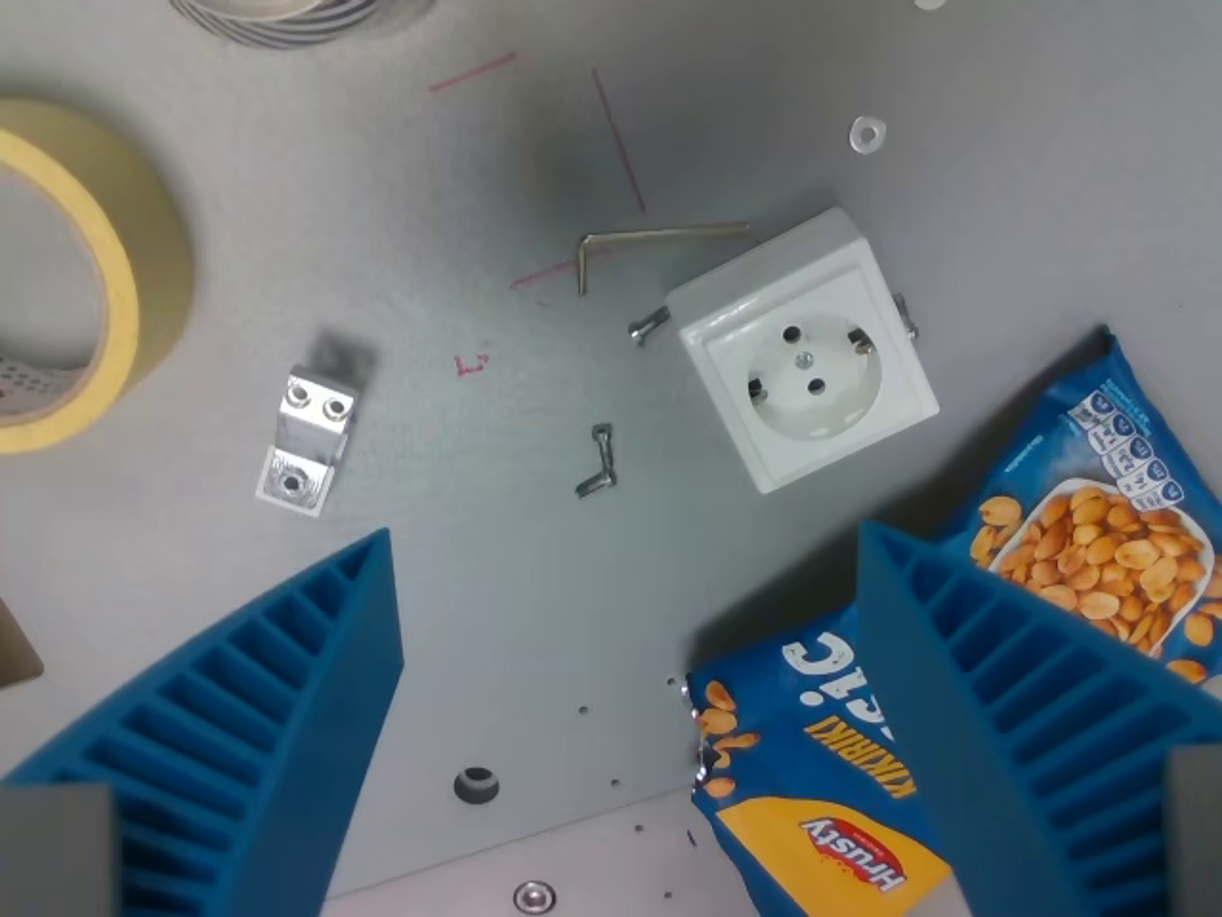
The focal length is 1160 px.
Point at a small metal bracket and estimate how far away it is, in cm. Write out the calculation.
Position in the image: (308, 442)
Endpoints: (275, 432), (343, 452)
Span in pixels = √((343 - 275)² + (452 - 432)²) = 71 px
Actual span ≈ 2.2 cm
Depth = focal length × actual span / span in pixels = 1160 × 2.2 / 71 = 35.9 cm
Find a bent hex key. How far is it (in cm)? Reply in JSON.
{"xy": [650, 234], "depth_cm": 38.2}
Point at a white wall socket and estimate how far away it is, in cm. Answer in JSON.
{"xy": [806, 350], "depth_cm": 36.6}
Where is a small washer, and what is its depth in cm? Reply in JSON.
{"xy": [867, 134], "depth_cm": 37.2}
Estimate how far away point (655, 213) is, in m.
0.380
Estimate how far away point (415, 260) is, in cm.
38.4
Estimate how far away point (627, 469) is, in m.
0.418
